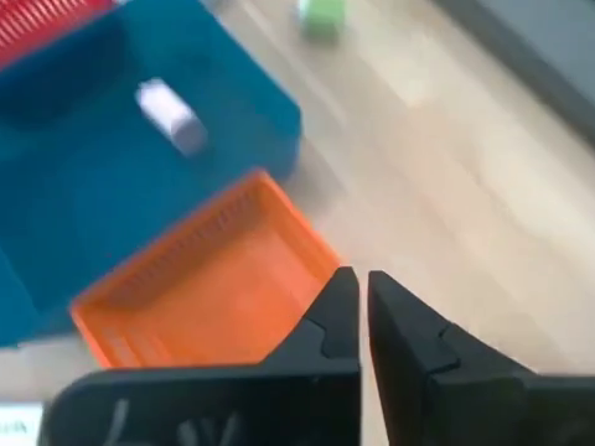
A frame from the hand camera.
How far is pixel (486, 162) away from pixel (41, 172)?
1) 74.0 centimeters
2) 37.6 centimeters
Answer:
2
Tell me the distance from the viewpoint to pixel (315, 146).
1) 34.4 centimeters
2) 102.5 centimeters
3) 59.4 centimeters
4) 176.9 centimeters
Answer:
1
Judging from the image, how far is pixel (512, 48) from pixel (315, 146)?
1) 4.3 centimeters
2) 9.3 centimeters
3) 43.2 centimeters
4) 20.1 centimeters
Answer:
4
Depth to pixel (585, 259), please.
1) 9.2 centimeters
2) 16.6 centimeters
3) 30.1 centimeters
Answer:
3
